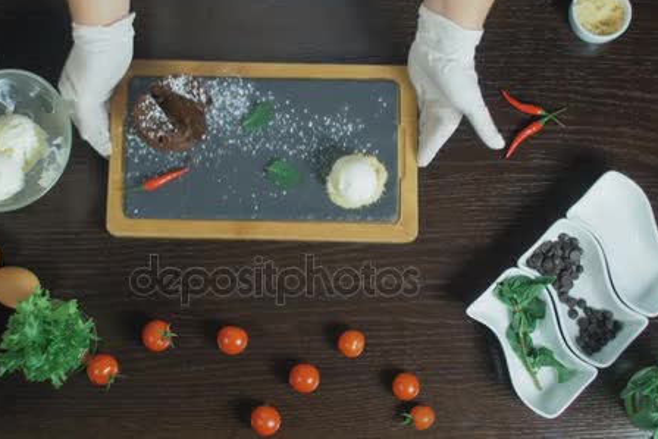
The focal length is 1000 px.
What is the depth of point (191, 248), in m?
1.089
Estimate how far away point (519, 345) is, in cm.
103.0
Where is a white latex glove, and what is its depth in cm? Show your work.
Location: (447, 84)
Opposite edges: (436, 13), (453, 132)
Apparent span = sqrt((453 - 436)^2 + (132 - 13)^2) = 120 px
Real span: about 12.6 cm
Depth = focal length * real span / apparent span = 1000 * 12.6 / 120 = 105.0 cm
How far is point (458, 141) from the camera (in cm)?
110.0
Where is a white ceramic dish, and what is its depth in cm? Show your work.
Location: (539, 338)
Opposite edges: (488, 288), (569, 404)
Apparent span = sqrt((569 - 488)^2 + (404 - 288)^2) = 141 px
Real span: about 14.6 cm
Depth = focal length * real span / apparent span = 1000 * 14.6 / 141 = 103.5 cm
